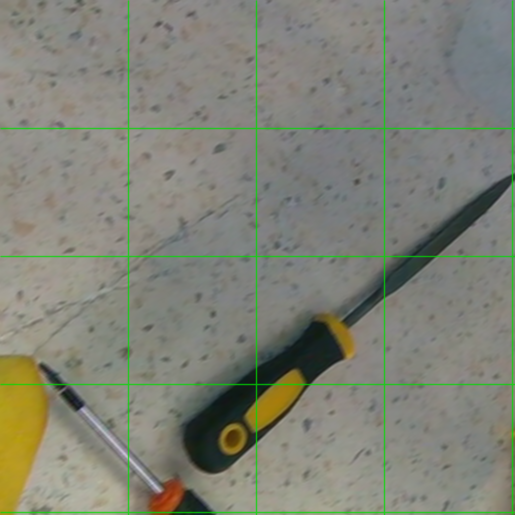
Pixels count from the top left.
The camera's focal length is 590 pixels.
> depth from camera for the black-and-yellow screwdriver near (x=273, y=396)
approx. 176 millimetres
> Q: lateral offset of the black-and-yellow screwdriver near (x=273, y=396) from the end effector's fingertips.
18 millimetres left
